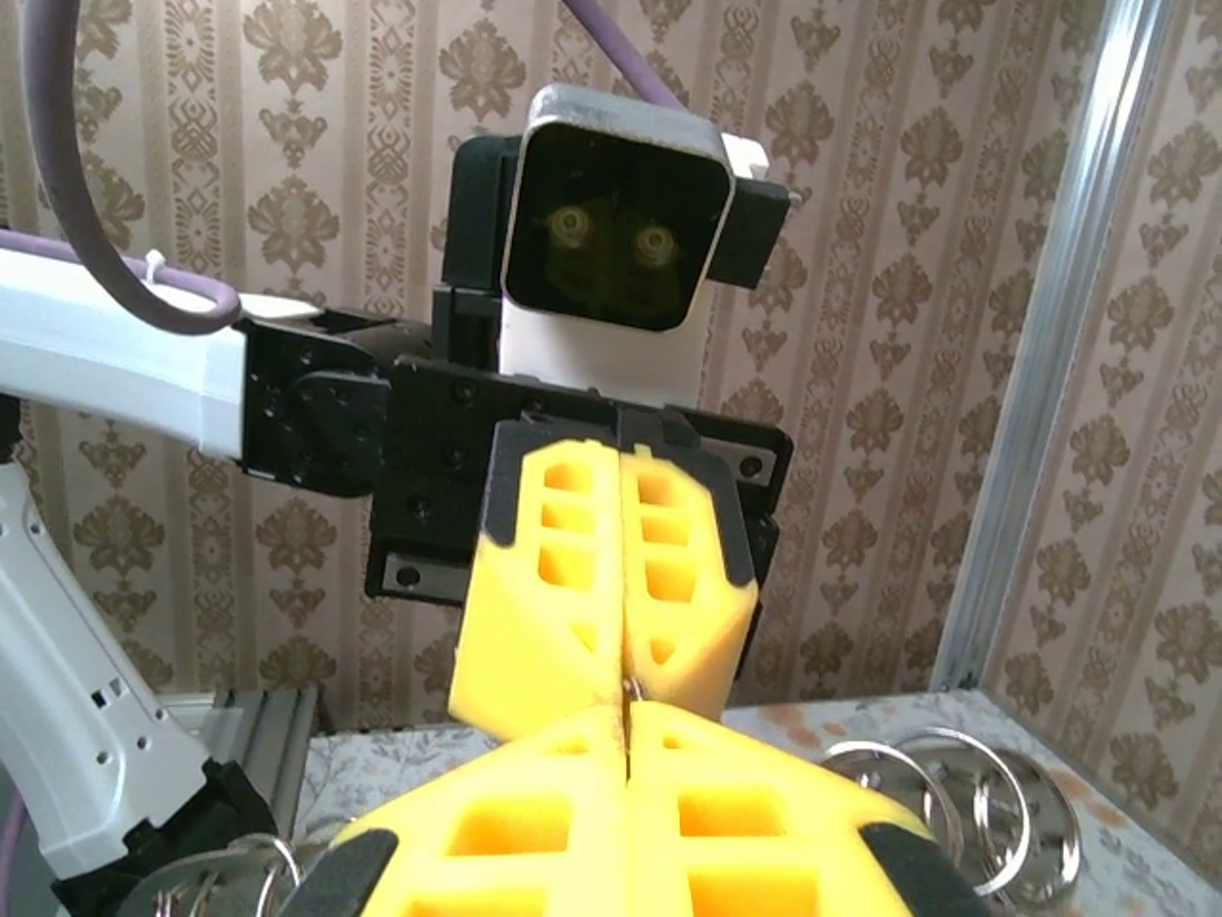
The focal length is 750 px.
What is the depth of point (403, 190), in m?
0.605
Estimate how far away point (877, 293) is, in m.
0.740
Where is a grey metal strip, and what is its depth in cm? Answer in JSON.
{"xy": [1066, 268], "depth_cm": 75.9}
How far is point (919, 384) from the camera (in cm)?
78.5
